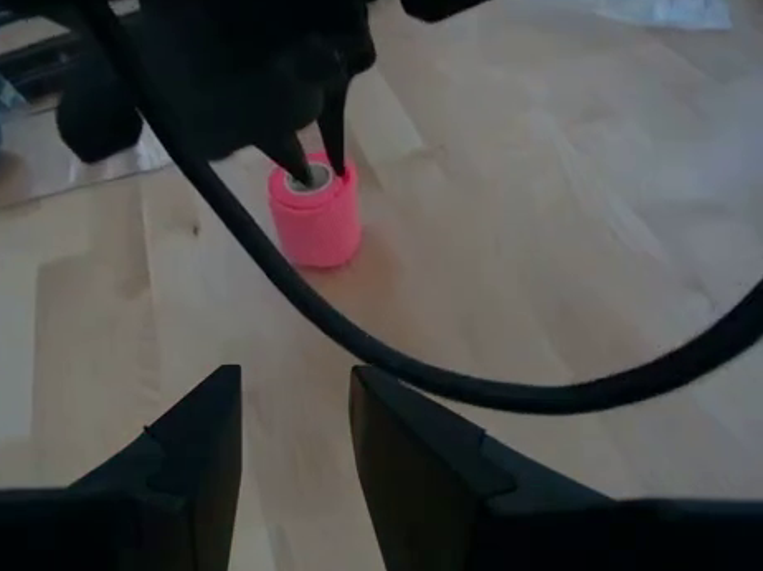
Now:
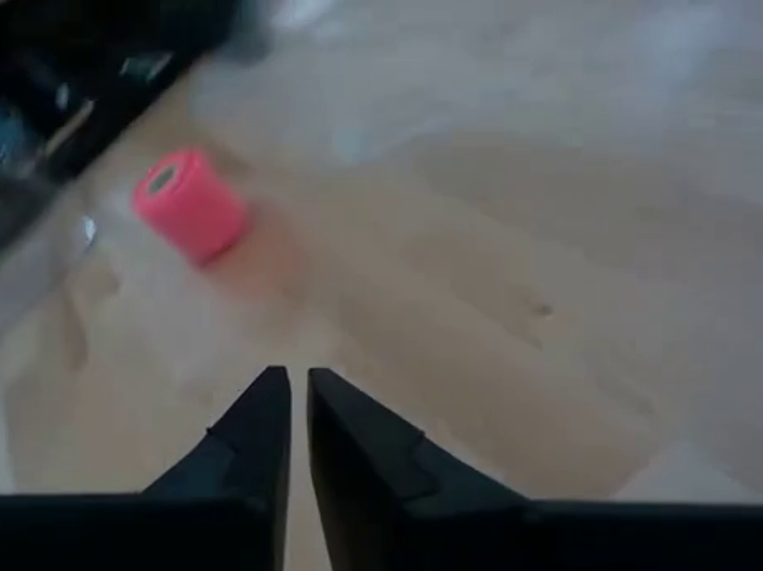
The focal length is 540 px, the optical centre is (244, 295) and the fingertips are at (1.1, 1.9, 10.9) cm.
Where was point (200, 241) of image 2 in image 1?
[309, 257]
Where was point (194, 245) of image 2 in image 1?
[301, 256]
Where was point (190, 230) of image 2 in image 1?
[305, 243]
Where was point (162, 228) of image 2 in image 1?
[281, 226]
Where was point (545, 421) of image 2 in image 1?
out of view
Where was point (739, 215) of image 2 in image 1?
out of view
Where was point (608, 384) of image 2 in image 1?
out of view
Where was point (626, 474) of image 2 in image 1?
out of view
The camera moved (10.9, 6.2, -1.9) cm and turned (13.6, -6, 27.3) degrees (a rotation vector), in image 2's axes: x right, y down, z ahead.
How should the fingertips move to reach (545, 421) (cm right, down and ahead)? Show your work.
Match in image 1: out of view, so can't triangulate
Estimated depth ≈ 19.1 cm
Right of the camera ≈ 10.8 cm
Down from the camera ≈ 4.5 cm
From the fingertips = (right, down, depth) − fingertips = (10.8, 4.5, 19.1) − (1.1, 1.9, 10.9) = (9.7, 2.6, 8.2) cm
Would the fingertips close on that exact spot? no
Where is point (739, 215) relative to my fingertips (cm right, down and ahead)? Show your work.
Match in image 1: out of view, so can't triangulate
Estimated depth ≈ 19.3 cm
Right of the camera ≈ 17.9 cm
Down from the camera ≈ -2.9 cm
From the fingertips = (right, down, depth) − fingertips = (17.9, -2.9, 19.3) − (1.1, 1.9, 10.9) = (16.8, -4.8, 8.4) cm
Would the fingertips close on that exact spot? no
